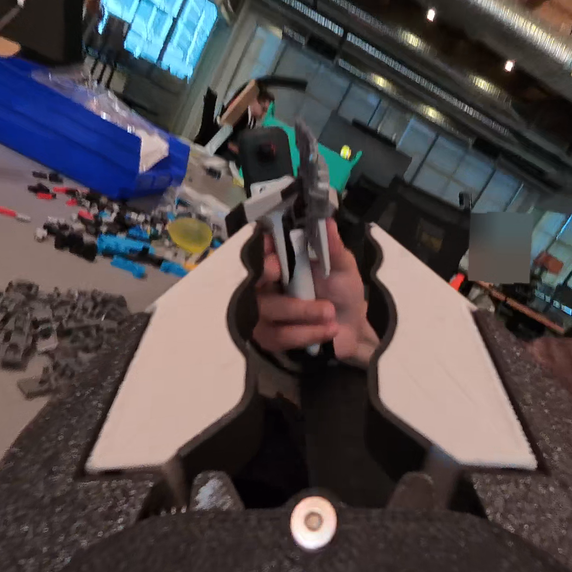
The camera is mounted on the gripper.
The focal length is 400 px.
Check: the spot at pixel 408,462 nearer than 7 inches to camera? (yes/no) Yes
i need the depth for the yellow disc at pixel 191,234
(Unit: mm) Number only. 525
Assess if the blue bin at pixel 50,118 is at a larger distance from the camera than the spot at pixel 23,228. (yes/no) Yes
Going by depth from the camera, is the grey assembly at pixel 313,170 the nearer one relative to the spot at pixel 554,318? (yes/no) Yes
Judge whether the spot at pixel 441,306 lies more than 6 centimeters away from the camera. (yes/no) Yes
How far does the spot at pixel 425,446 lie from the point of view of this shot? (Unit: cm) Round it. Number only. 7
